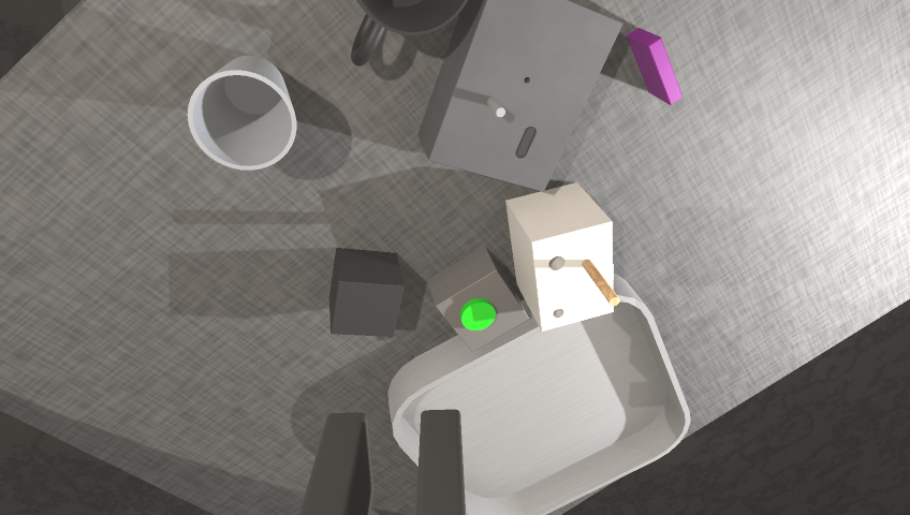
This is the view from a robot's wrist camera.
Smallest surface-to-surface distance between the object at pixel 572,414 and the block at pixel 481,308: 8 mm
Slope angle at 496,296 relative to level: 1 deg
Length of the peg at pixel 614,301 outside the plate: 55 mm
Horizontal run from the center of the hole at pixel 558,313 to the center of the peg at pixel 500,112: 196 mm
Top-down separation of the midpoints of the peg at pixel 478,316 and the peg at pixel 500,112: 200 mm
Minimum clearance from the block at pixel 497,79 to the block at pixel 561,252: 29 mm
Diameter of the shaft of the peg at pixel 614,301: 8 mm
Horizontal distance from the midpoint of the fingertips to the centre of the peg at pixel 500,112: 115 mm
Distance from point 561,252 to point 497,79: 150 mm
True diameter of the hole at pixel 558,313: 10 mm
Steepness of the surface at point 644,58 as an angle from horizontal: 90 deg
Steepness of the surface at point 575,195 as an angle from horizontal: 90 deg
